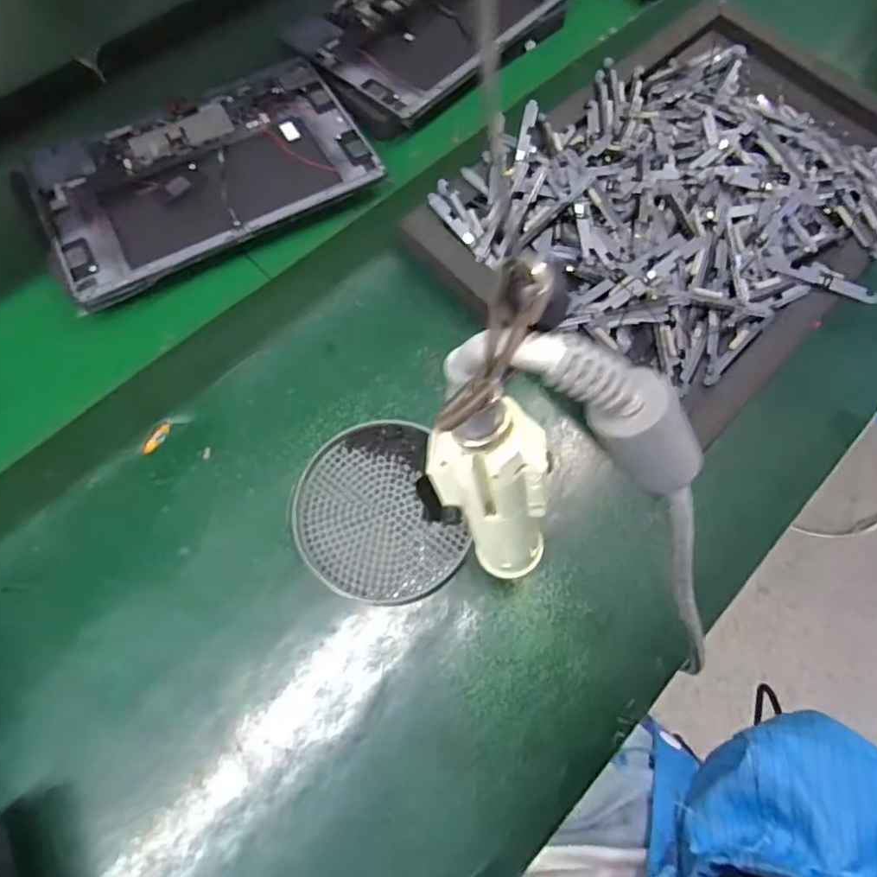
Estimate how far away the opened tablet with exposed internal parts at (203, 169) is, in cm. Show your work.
Edges: (48, 245), (346, 109)
Actual size ≈ 27.4 cm
Size in pixels = √((346 − 48)² + (245 − 109)²) = 328 px
Focal length ≈ 570 px
Distance from the camera = focal length × actual size ÷ size in pixels = 570 × 27.4 ÷ 328 = 47.6 cm
